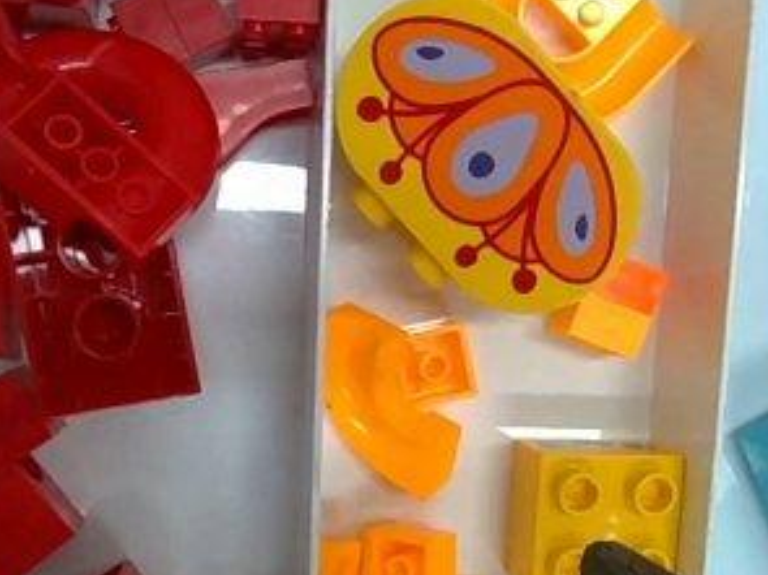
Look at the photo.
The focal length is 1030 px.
The longest side of the round yellow lego seen at (472, 144) is approximately 6 centimetres.
Depth-wise, of the round yellow lego seen at (472, 144) and the yellow brick seen at (576, 495), the nearer is the round yellow lego.
The round yellow lego seen at (472, 144) is roughly 4 centimetres across.
